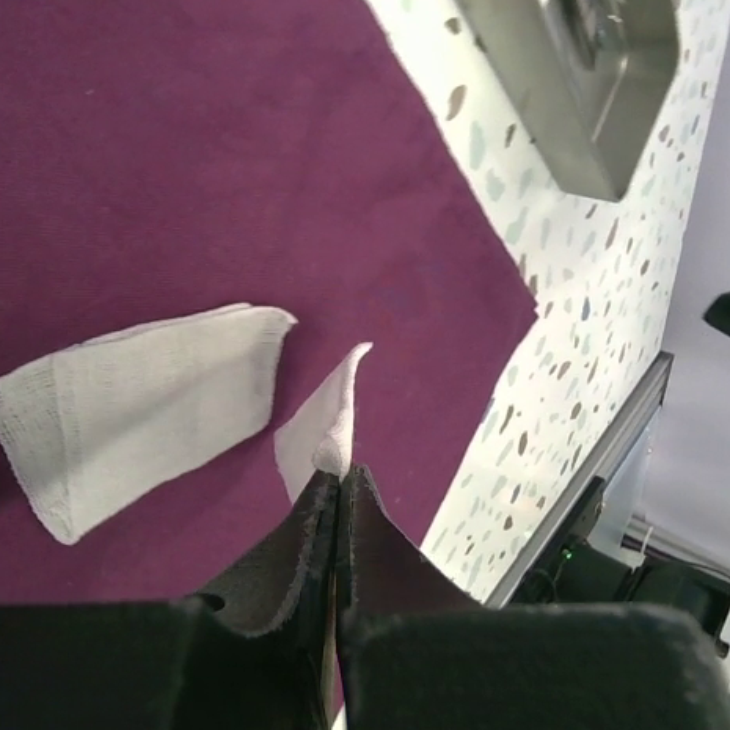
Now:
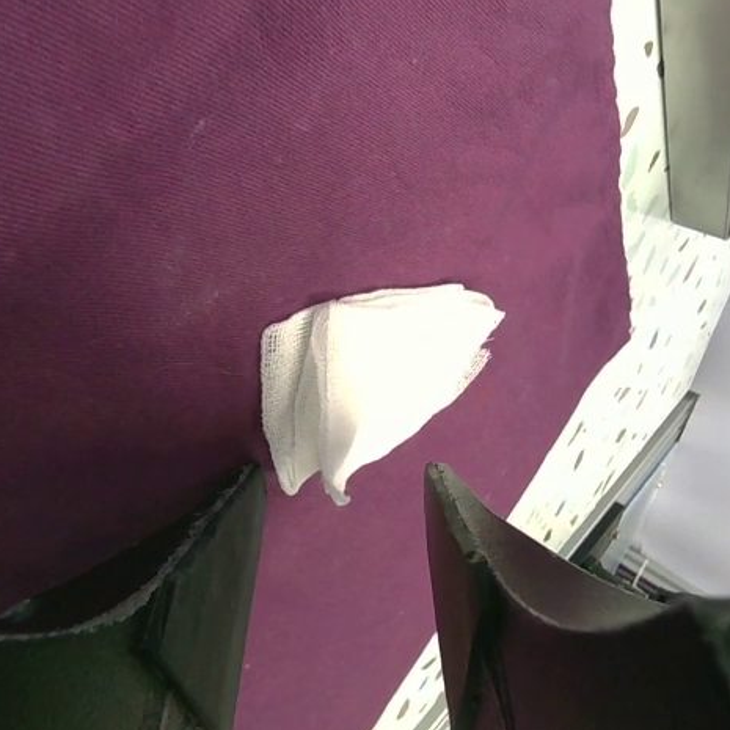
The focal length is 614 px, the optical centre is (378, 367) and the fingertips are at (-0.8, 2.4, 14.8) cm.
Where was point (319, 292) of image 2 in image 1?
[46, 342]
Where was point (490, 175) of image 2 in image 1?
[253, 186]
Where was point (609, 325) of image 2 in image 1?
[503, 308]
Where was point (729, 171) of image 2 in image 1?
[587, 137]
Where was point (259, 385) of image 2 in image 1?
out of view
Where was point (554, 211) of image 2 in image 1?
[372, 206]
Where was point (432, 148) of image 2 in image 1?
[153, 174]
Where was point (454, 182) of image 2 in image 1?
[203, 203]
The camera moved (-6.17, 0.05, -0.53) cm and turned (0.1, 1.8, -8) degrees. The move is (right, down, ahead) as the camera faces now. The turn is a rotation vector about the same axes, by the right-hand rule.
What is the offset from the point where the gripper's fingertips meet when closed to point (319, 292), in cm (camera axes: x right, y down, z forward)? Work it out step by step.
Match in image 1: (46, 342)
Lens distortion: small
Without the rotation = (46, 342) rotated by (-0.1, -1.8, 8) degrees = (28, 295)
Shift in x = 28 - 319 = -291 px
Pixels from centre = 28 - 378 = -350 px
Depth = (focal length × move right - pixels from centre × move ahead) / shift = (614 × (-6.17) - (-350) × (-0.53)) / (-291) = (-3788.38 - 185.5) / (-291) = -3973.88 / (-291) = 13.7 cm
Right of the camera = (x - centre x) × depth / focal length = (319 - 378) × 13.7 / 614 = -1.3 cm
Down from the camera = (y - centre y) × depth / focal length = (292 - 367) × 13.7 / 614 = -1.7 cm
Offset = (right, down, depth) - fingertips = (-1.3, -1.7, 13.7) - (-0.8, 2.4, 14.8) = (-0.5, -4.1, -1.1) cm
Between the fingers? no
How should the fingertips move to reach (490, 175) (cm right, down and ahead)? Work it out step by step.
Match in image 1: (253, 186)
Lens distortion: small
Without the rotation = (253, 186) rotated by (-0.1, -1.8, 8) degrees = (259, 169)
Shift in x = 259 - 490 = -231 px
Pixels from centre = 259 - 378 = -119 px
Depth = (focal length × move right - pixels from centre × move ahead) / shift = (614 × (-6.17) - (-119) × (-0.53)) / (-231) = (-3788.38 - 63.07) / (-231) = -3851.45 / (-231) = 16.7 cm
Right of the camera = (x - centre x) × depth / focal length = (490 - 378) × 16.7 / 614 = 3.0 cm
Down from the camera = (y - centre y) × depth / focal length = (175 - 367) × 16.7 / 614 = -5.2 cm
Offset = (right, down, depth) - fingertips = (3.0, -5.2, 16.7) - (-0.8, 2.4, 14.8) = (3.8, -7.6, 1.9) cm
Between the fingers? no
